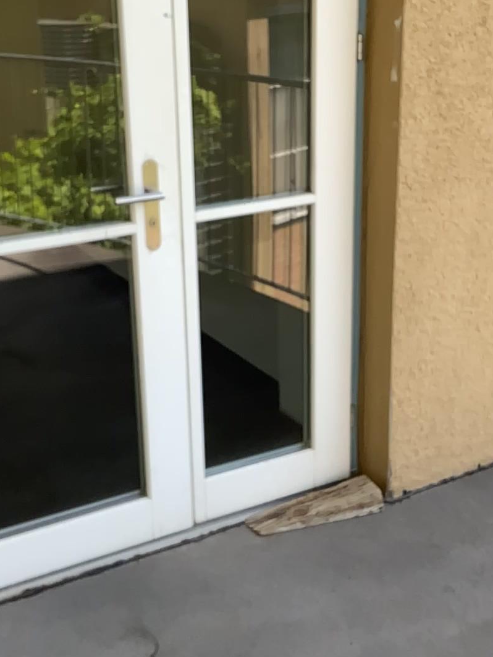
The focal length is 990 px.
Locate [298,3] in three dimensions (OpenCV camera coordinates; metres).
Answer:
(0.14, -0.86, 2.57)

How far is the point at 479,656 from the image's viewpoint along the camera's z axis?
7.58 feet

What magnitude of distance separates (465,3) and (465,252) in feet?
2.27

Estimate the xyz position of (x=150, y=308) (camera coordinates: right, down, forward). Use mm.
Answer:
(-249, -52, 2561)

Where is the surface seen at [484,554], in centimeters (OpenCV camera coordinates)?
(63, 60, 268)

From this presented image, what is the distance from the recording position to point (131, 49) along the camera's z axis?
233cm

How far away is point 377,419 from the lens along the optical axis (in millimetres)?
2928

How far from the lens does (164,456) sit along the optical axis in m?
2.73

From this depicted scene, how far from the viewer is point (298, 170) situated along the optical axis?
2737 mm

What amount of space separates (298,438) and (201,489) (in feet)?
1.18

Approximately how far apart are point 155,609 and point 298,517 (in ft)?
1.89

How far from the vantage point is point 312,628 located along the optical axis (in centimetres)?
241

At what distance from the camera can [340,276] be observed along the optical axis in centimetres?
280

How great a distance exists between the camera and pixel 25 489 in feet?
8.55

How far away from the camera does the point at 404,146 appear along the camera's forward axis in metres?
2.62
